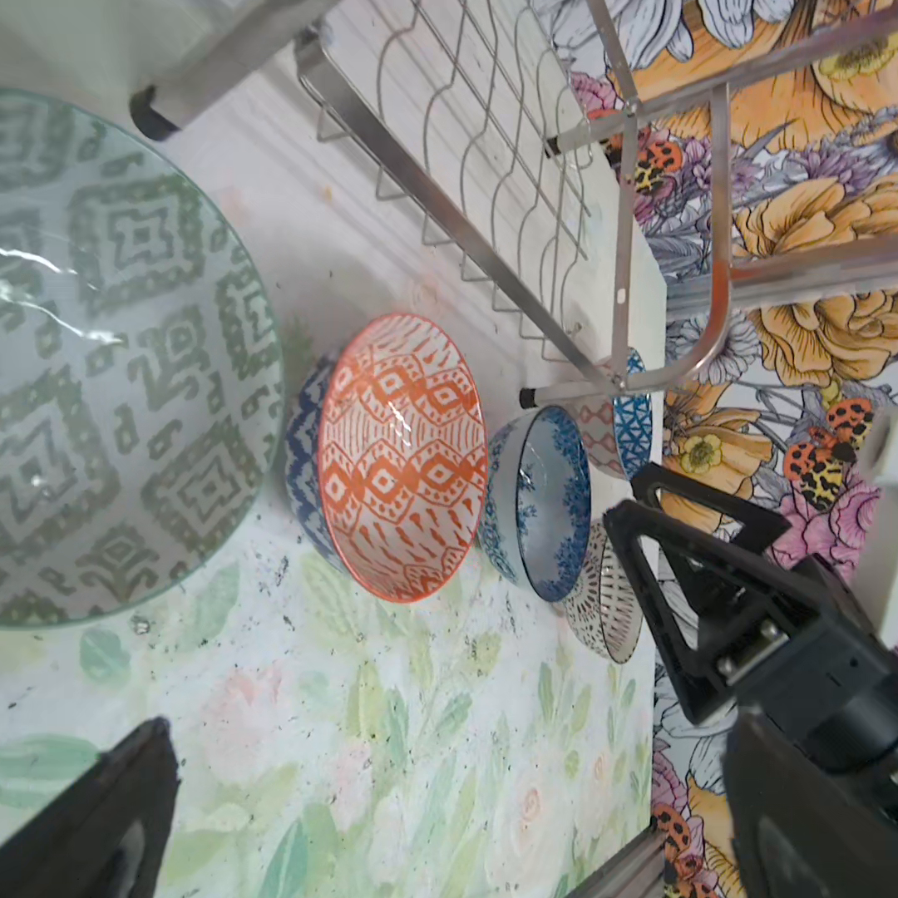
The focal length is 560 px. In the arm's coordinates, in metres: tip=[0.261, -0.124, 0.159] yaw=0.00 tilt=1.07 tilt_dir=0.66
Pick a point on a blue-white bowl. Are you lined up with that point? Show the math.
Blue-white bowl: pixel (309, 399)
Going straight down, the gripper lands at: (55, 637)
Offset right in the picture ≈ 0.062 m
Offset up in the picture ≈ 0.076 m
Picture right, in the arm's axes = (cos(yaw), sin(yaw)) = (cos(0.00), sin(0.00)) = (1.000, 0.000)
Picture up, in the arm's axes = (-sin(yaw), cos(yaw)) = (0.000, 1.000)
Move = offset right × picture right + offset up × picture up = 0.062 × (1.000, 0.000) + 0.076 × (0.000, 1.000) = (0.062, 0.076) m
Target = tip + move = (0.261, -0.124) + (0.062, 0.076) = (0.323, -0.048) m
Distance to move = √(0.062² + 0.076²) = 0.098 m
Lined up (within 0.02 m)? 0.098 ≥ 0.02, so no
